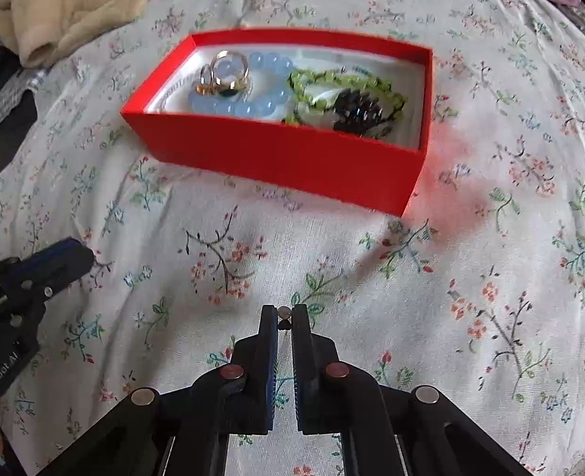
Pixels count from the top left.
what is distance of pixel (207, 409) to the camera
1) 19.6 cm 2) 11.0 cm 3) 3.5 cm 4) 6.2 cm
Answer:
4
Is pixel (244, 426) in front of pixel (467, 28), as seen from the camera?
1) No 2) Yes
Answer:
2
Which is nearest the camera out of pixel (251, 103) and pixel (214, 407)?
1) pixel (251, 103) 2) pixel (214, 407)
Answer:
2
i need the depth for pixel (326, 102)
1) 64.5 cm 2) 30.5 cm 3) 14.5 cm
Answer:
3
